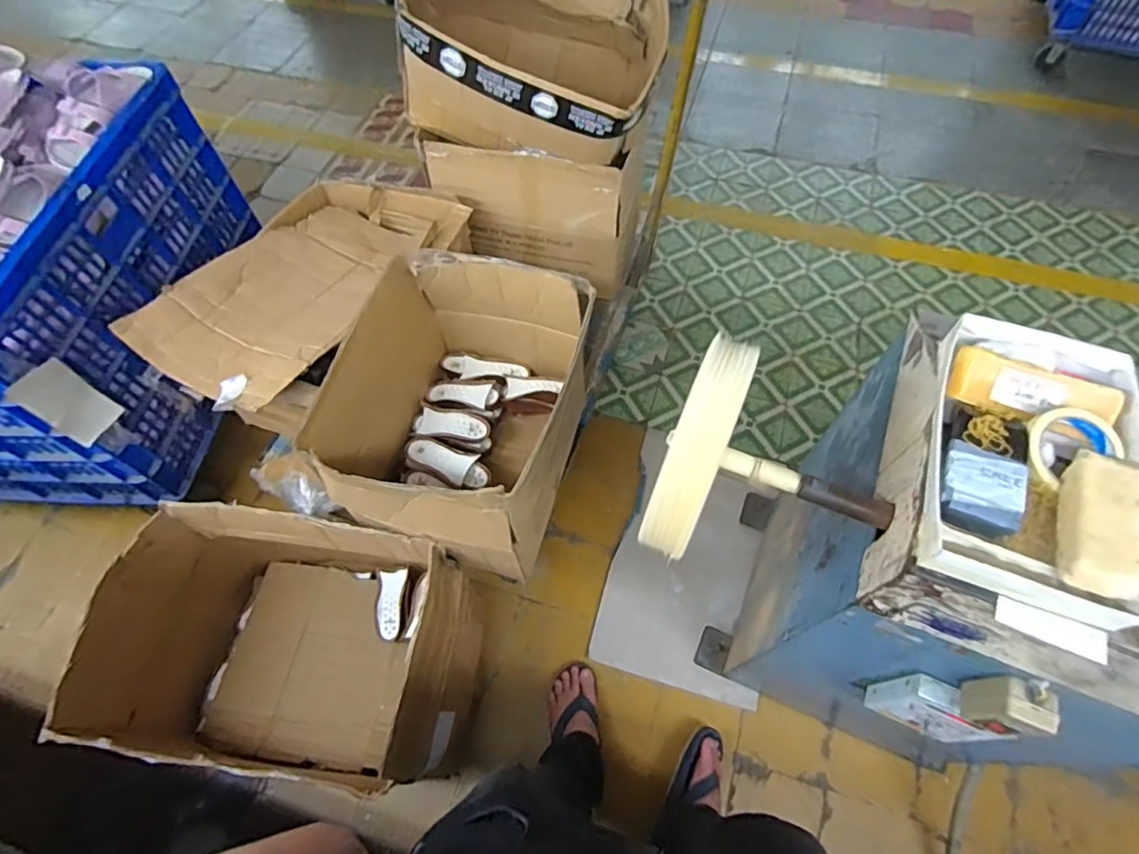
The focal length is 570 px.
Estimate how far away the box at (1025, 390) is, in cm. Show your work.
Edges: (950, 366), (1117, 421)
True size ≈ 19.8 cm
Apparent size = √((1117 - 950)² + (421 - 366)²) = 176 px
Depth = focal length · true size / apparent size = 570 · 19.8 / 176 = 64.1 cm
